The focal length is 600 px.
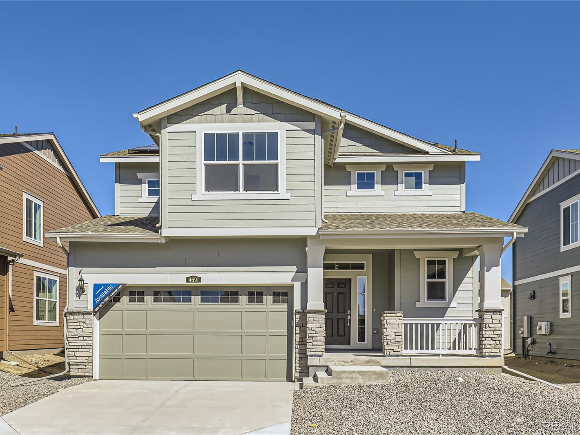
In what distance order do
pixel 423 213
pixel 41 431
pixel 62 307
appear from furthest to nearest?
pixel 62 307
pixel 423 213
pixel 41 431

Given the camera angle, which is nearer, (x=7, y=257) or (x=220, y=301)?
(x=220, y=301)

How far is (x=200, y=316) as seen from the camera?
41.4 feet

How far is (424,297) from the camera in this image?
14.3 metres

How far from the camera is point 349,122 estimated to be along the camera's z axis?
50.6 ft

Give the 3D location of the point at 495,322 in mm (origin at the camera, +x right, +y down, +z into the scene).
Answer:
(4216, 2161, 12267)

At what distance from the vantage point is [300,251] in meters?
12.6

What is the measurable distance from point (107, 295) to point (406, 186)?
25.2 ft

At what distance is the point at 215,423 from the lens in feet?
27.8

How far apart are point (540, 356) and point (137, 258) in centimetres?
1377

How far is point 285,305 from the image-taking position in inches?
496

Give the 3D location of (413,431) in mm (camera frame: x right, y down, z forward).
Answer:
(1600, 2778, 7736)

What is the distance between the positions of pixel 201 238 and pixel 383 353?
4491 mm

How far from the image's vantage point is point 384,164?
15.0m

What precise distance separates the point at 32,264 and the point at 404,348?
11.0m

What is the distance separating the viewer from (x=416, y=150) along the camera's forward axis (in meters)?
15.3

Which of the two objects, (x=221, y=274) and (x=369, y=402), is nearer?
(x=369, y=402)

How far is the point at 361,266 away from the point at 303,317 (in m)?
3.08

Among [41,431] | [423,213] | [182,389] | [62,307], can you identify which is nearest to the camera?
[41,431]

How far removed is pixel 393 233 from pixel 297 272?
2158 mm

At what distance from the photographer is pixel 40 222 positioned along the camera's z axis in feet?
59.6

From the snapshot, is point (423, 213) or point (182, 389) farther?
point (423, 213)

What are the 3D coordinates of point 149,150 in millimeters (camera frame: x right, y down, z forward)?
(-3825, -1832, 16139)
